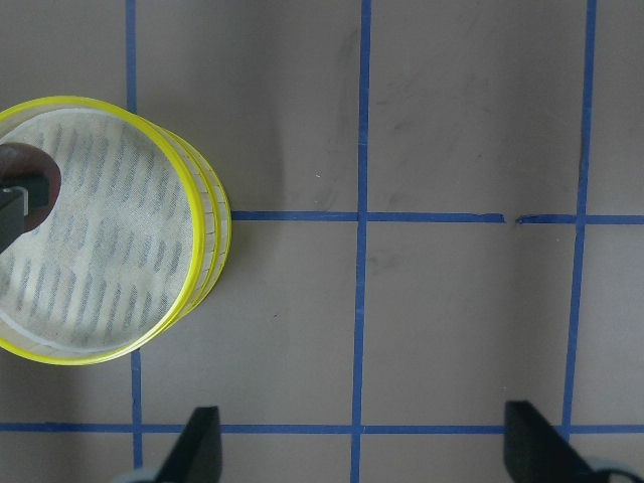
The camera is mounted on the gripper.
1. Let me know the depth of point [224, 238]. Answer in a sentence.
Seen from the camera, point [224, 238] lies at a depth of 46.1 cm.
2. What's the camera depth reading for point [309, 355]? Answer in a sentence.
From the look of it, point [309, 355] is 51.2 cm from the camera.
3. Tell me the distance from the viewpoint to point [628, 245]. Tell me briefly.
The distance from the camera to point [628, 245] is 50.5 cm.
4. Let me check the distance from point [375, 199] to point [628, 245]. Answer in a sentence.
A string stretched from point [375, 199] to point [628, 245] would measure 28.1 cm.
